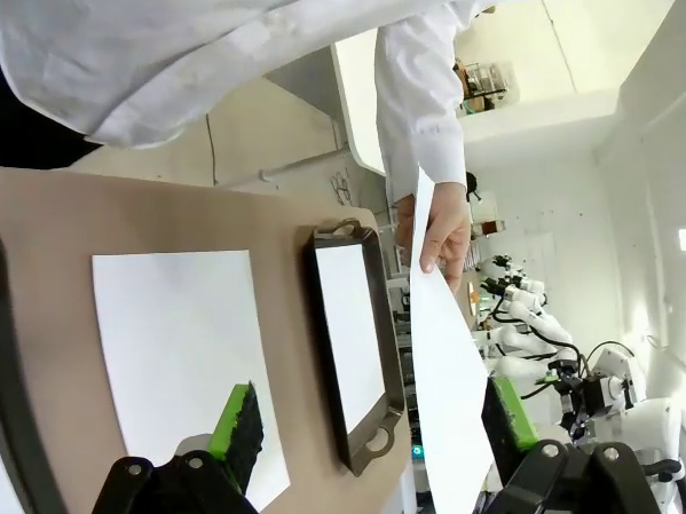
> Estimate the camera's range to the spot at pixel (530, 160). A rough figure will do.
16 feet
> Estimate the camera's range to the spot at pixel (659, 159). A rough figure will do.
9 feet
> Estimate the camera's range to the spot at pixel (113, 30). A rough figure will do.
1 foot
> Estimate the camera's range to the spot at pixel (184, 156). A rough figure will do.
5 feet
